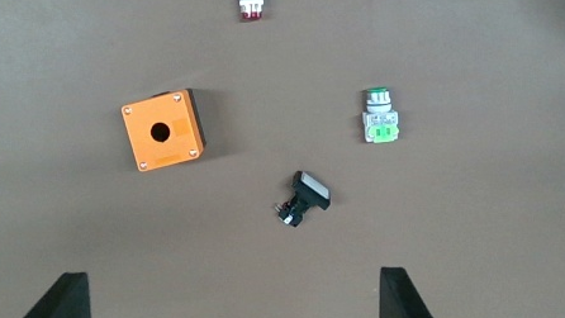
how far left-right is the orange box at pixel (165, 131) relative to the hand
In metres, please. left 0.105
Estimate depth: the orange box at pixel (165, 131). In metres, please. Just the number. 0.547
